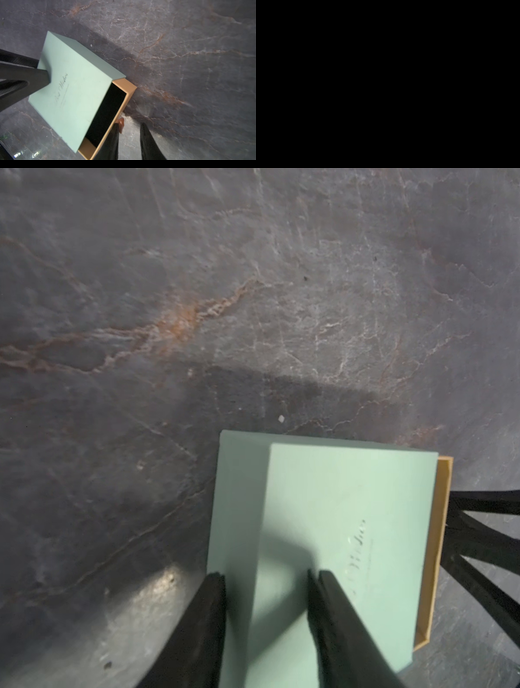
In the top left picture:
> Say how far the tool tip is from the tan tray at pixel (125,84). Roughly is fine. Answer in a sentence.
I estimate 45 mm.
